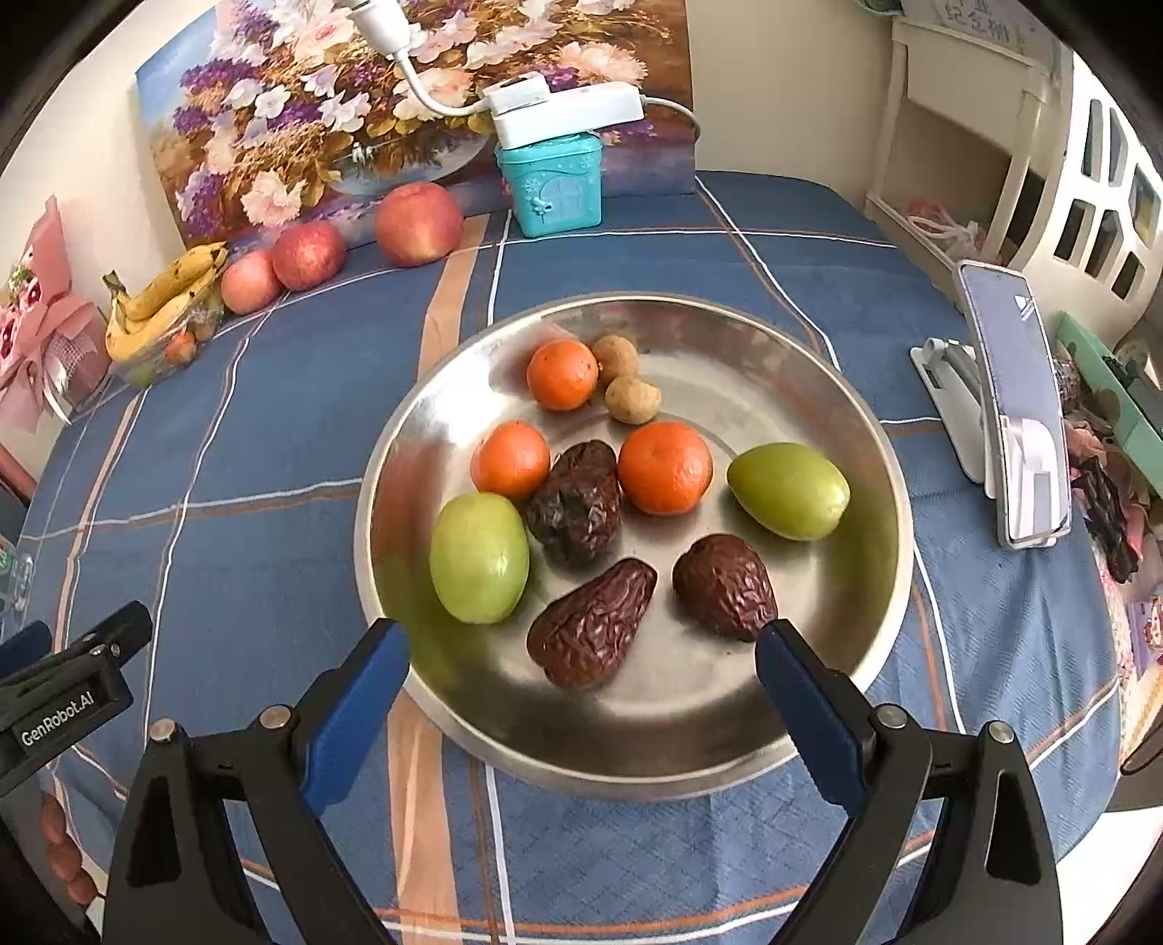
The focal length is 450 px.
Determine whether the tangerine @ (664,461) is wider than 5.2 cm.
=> Nope
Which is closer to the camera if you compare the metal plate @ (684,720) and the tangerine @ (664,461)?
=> metal plate
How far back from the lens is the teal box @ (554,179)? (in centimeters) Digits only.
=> 28.3
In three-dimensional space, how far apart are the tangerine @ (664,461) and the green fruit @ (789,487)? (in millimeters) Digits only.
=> 51
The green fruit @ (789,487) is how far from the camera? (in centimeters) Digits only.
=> 16.0
